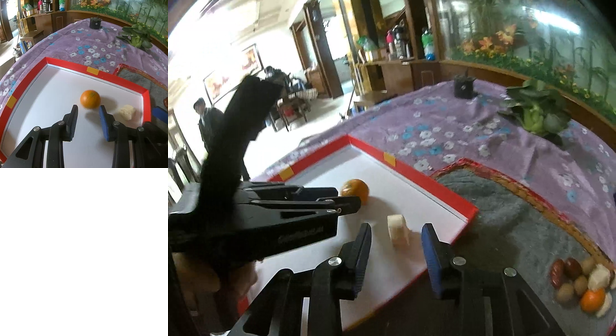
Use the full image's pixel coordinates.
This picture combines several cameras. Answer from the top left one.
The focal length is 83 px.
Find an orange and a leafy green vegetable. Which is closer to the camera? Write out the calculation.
Orange: at (90, 99), depth ~ 12.5 cm
Leafy green vegetable: at (136, 39), depth ~ 28.1 cm
Comparison: 12.5 < 28.1
Closer: orange
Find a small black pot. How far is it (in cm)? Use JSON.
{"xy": [95, 23], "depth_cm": 33.7}
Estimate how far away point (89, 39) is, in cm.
29.2
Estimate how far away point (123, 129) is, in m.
0.07
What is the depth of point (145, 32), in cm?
23.6
